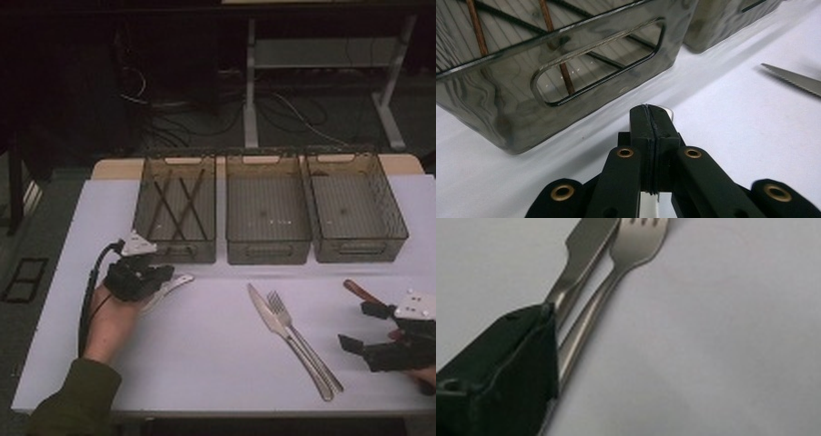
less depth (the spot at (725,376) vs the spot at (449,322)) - the spot at (725,376)
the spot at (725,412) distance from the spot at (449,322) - 12.5 cm
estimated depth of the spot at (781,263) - 17.7 cm
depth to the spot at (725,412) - 14.2 cm
